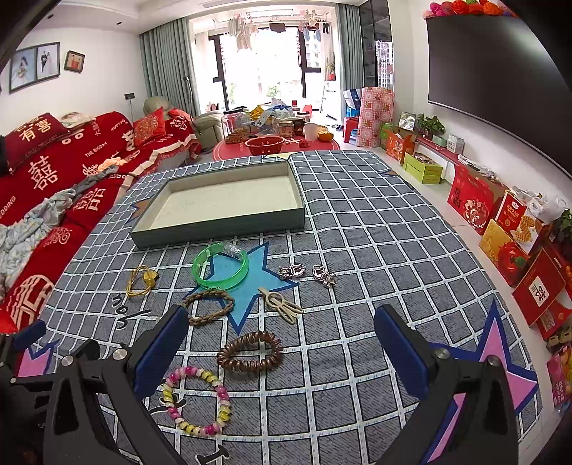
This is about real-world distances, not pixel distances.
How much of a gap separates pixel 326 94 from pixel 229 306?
494.0cm

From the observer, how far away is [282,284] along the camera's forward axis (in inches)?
10.06

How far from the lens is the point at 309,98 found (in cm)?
405.6

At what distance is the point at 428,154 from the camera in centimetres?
167.0

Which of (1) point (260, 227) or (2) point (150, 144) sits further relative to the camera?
(2) point (150, 144)

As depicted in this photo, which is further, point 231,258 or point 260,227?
point 260,227

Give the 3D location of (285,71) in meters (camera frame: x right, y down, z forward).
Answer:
(0.109, -3.678, 3.626)

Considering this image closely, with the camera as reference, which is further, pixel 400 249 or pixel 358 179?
pixel 358 179

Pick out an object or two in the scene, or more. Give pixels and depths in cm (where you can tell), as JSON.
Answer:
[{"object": "green bangle", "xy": [220, 265]}, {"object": "brown coil hair tie", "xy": [250, 351]}, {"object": "braided bracelet", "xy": [209, 308]}, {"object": "colourful bead bracelet", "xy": [197, 401]}, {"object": "yellow cord", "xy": [141, 281]}, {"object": "beige hair clip", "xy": [282, 304], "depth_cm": 22.8}]

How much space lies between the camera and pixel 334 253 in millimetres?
286

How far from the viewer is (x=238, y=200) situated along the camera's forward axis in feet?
1.335

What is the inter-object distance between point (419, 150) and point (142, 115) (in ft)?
11.888

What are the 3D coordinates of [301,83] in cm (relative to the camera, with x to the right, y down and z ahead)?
(45.7, -346.6, 381.6)

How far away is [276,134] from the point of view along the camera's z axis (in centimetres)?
122.3

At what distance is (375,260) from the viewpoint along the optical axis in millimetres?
269

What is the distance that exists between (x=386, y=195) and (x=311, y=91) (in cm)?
485.4

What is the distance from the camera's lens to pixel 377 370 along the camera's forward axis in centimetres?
16.3

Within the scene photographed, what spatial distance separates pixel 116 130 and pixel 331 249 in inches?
95.62
